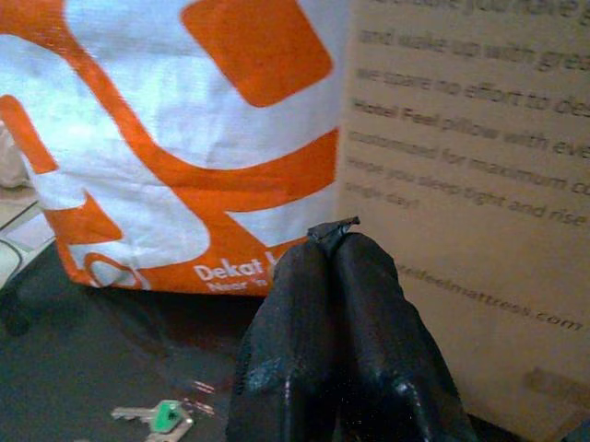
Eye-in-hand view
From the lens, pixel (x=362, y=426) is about 6 cm away.
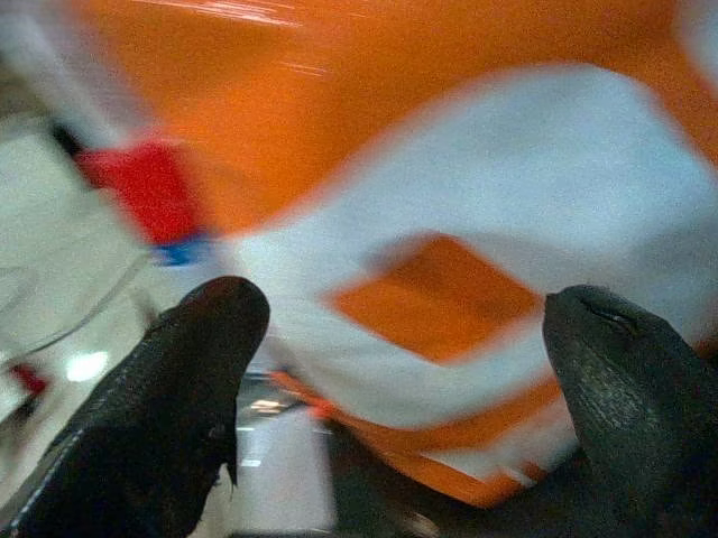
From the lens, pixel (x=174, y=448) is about 6 cm away.
